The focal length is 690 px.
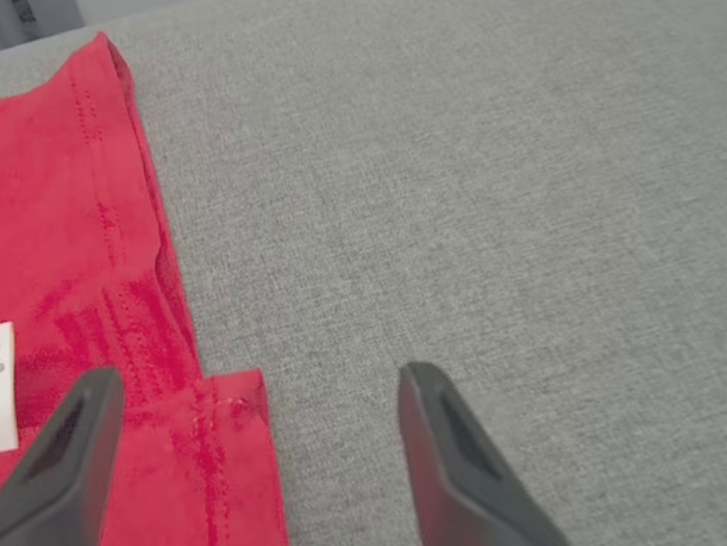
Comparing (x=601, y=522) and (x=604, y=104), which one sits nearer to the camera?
(x=601, y=522)

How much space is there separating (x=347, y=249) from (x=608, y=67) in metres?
0.128

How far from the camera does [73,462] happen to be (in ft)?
0.265

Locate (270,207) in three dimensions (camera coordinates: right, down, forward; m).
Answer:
(-0.030, -0.021, 0.219)

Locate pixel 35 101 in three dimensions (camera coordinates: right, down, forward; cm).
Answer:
(-12.0, -6.3, 23.8)

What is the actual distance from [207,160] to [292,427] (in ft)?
0.343

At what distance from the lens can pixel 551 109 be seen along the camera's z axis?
0.250 metres

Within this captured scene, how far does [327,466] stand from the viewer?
16.9 centimetres

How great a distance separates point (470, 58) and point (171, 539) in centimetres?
20.1

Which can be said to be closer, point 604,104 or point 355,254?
point 355,254

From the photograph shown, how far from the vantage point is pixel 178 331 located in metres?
0.180

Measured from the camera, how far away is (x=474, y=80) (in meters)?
0.260

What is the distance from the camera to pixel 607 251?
213 millimetres

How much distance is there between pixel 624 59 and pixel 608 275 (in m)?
0.103

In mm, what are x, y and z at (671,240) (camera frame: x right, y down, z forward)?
(88, -10, 217)

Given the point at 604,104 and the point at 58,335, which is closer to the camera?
the point at 58,335

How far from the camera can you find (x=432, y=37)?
280mm

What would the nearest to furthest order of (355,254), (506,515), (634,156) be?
(506,515) < (355,254) < (634,156)

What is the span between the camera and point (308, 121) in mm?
247

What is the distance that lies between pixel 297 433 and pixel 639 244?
0.376 feet

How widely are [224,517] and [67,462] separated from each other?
0.079 meters

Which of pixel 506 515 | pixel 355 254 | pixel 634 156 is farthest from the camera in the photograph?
pixel 634 156

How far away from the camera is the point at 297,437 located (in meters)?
0.173
